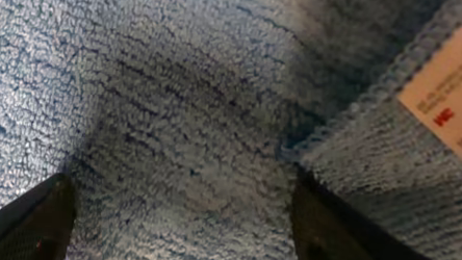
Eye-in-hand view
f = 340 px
Compared to the fuzzy blue cloth @ 165,45, is the white tag @ 459,96 more to the left or to the right in this photo? Answer: Right
Hey, in this wrist-cam shot, is the fuzzy blue cloth @ 165,45 down or up from the white tag @ 459,96? Answer: Up
Would going 3.3 centimeters forward take the gripper's fingertips beyond the fuzzy blue cloth @ 165,45? Answer: Yep
